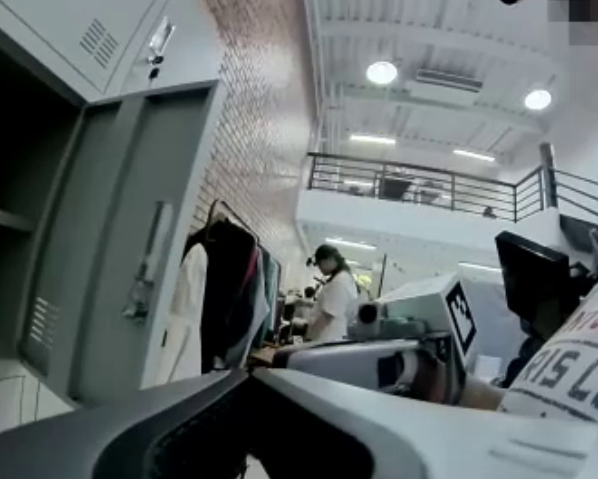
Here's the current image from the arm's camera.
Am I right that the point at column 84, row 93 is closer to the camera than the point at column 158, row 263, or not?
no
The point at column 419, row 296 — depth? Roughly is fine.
approximately 213 mm
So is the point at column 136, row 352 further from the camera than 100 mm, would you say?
yes
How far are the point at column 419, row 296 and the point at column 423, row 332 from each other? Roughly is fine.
approximately 28 mm
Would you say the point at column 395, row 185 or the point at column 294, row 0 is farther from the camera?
the point at column 395, row 185
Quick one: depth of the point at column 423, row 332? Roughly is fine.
approximately 202 mm
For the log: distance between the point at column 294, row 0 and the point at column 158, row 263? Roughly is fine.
approximately 4240 mm
